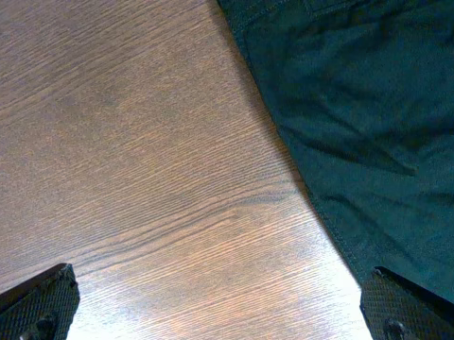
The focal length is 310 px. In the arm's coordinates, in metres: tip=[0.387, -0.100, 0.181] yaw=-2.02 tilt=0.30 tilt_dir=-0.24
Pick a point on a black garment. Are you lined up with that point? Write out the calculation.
Black garment: at (389, 76)
Where the gripper would land: (234, 179)
Error right in the picture ≈ 0.124 m
Error up in the picture ≈ 0.090 m
Picture right, in the arm's axes = (cos(yaw), sin(yaw)) = (cos(-2.02), sin(-2.02)) = (-0.434, -0.901)
Picture up, in the arm's axes = (-sin(yaw), cos(yaw)) = (0.901, -0.434)
Move = error right * picture right + error up * picture up = 0.124 * (-0.434, -0.901) + 0.090 * (0.901, -0.434) = (0.027, -0.151) m
New position = tip + move = (0.387, -0.100) + (0.027, -0.151) = (0.414, -0.251) m
Distance to move = sqrt(0.027^2 + (-0.151)^2) = 0.153 m
Lined up (within 0.02 m)? 0.153 >= 0.02, so no
